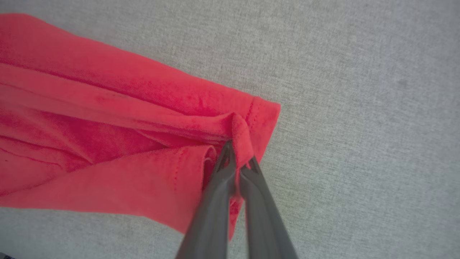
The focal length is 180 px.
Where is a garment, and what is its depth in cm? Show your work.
Position in the image: (119, 126)
Endpoints: (87, 211), (142, 56)
Apparent size = sqrt((142 - 87)^2 + (211 - 56)^2) = 164 px
True size ≈ 10.9 cm
Depth = focal length * true size / apparent size = 180 * 10.9 / 164 = 12.0 cm
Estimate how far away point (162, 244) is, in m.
0.134
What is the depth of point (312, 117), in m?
0.125
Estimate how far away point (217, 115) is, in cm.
11.5
